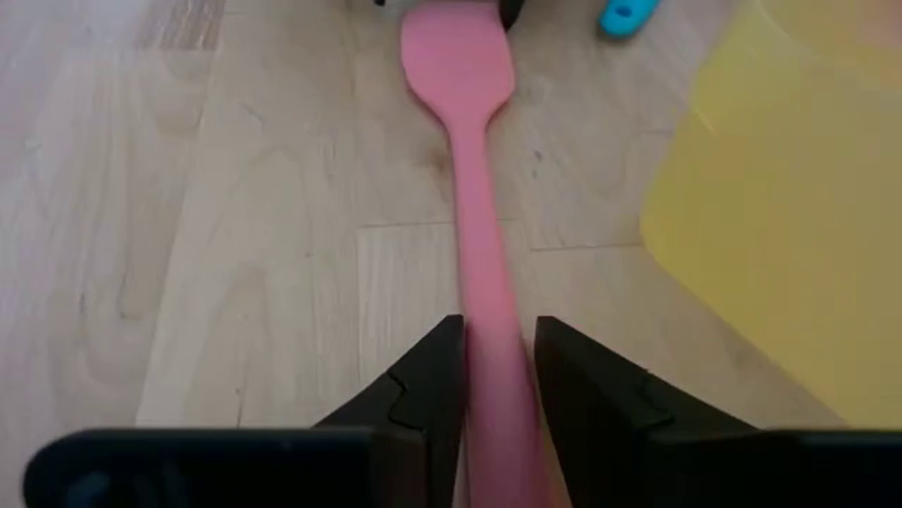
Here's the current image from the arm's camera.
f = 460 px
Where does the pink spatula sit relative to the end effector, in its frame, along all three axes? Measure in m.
Using the gripper's own axes, the move from the fingertips to the pink spatula is 0.010 meters left, 0.067 meters up and 0.080 meters forward.
